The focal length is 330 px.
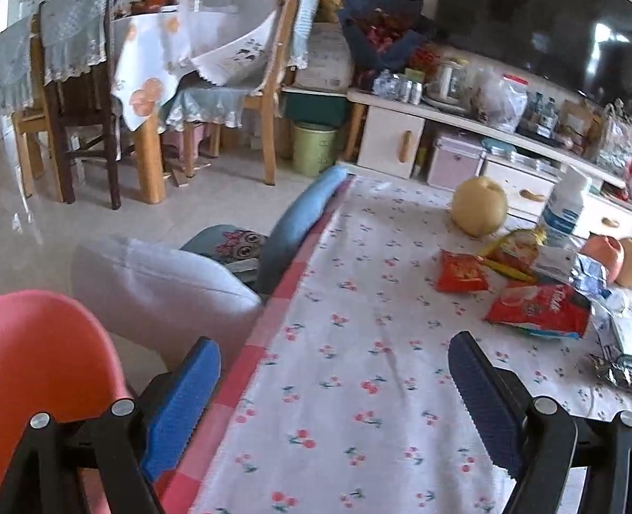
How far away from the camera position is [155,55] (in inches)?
35.74

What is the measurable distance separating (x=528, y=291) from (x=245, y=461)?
0.948 ft

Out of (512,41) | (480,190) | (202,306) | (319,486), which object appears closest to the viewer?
(319,486)

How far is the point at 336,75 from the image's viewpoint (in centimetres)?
135.0

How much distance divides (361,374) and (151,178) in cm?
126.7

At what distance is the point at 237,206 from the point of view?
4.260ft

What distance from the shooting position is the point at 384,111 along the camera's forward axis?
4.153 ft

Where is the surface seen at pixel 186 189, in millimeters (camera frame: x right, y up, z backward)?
(-585, 302, -1382)

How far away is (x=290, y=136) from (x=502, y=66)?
1.141 metres

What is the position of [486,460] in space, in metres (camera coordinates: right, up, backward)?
(0.115, -0.141, -0.172)

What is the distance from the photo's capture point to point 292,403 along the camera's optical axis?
0.206 metres

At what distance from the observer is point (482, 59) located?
3.988ft

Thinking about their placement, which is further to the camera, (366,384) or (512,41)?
(512,41)

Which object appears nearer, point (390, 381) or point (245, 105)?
point (390, 381)

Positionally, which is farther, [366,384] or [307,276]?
[307,276]

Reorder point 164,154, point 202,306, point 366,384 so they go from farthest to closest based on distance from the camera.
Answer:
1. point 164,154
2. point 202,306
3. point 366,384

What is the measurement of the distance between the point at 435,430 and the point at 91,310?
38.4cm

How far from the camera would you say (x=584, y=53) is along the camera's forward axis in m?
0.983

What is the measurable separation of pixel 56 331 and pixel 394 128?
1368 mm

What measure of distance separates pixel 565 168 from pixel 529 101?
387 mm

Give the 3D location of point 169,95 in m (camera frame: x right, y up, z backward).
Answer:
(-0.550, 0.592, -1.027)

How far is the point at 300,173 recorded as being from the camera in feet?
5.245

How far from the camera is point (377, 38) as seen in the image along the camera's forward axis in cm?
113.1
